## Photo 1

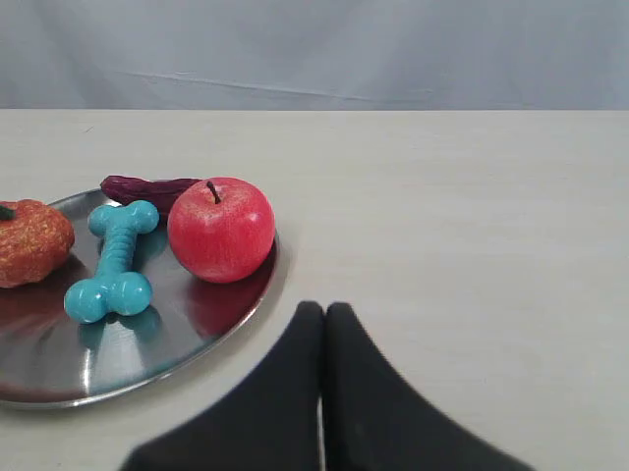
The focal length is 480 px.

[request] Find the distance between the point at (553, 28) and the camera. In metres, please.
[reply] 0.851
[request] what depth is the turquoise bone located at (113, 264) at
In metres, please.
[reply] 0.378
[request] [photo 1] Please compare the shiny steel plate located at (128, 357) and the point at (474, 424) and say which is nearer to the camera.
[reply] point at (474, 424)
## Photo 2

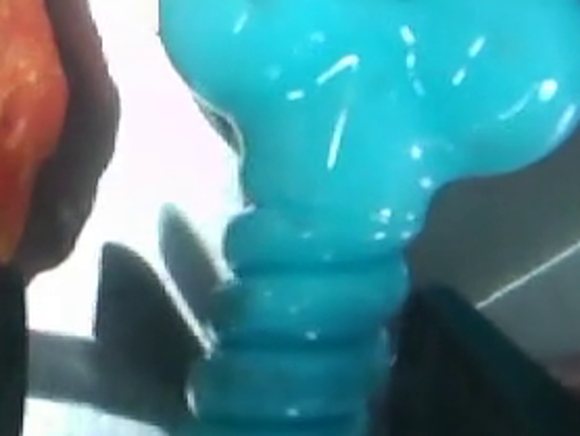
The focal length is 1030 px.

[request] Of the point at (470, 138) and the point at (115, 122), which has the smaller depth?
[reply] point at (470, 138)
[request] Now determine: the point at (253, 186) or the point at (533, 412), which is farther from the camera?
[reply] point at (253, 186)
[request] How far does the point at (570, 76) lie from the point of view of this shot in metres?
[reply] 0.131
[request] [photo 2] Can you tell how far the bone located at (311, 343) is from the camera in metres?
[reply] 0.129
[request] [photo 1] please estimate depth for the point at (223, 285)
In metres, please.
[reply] 0.386
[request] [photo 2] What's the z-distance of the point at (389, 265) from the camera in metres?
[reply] 0.133
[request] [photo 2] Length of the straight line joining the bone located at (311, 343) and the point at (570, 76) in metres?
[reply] 0.046
